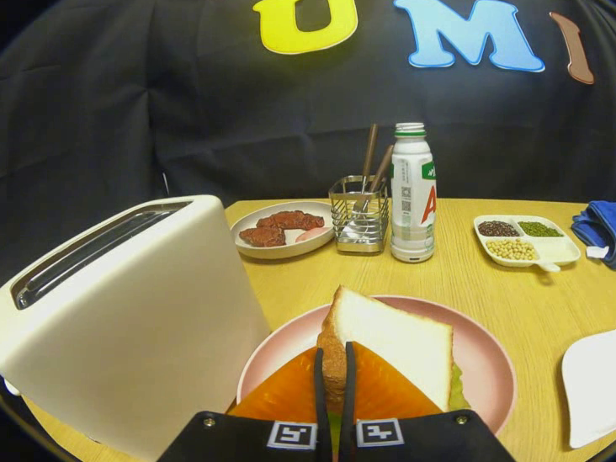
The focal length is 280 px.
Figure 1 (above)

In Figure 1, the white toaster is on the left.
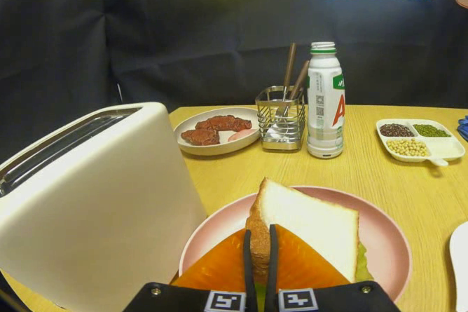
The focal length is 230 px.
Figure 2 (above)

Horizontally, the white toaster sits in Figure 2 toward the left.
